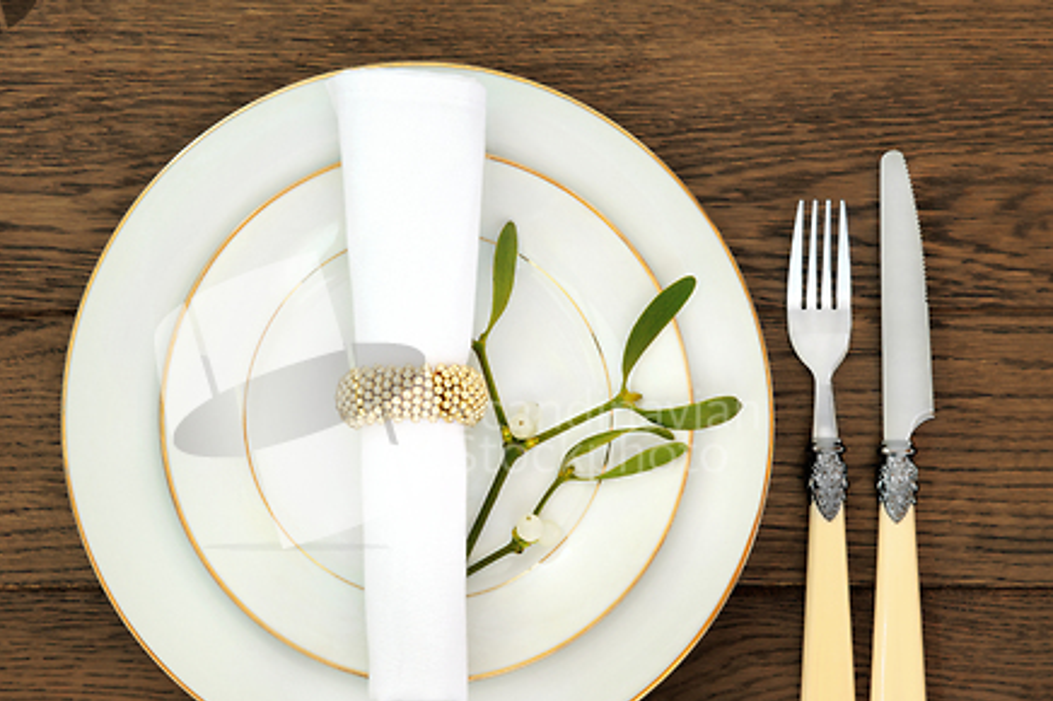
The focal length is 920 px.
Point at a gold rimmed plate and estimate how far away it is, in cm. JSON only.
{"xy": [266, 661], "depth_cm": 34.9}
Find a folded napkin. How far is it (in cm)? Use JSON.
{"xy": [423, 315], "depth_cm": 32.2}
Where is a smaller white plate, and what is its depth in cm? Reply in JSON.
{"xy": [312, 460], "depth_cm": 35.8}
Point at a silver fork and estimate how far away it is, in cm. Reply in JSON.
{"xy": [827, 472], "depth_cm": 36.4}
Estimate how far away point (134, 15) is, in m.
0.378
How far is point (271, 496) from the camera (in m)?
0.355
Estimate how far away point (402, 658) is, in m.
0.332
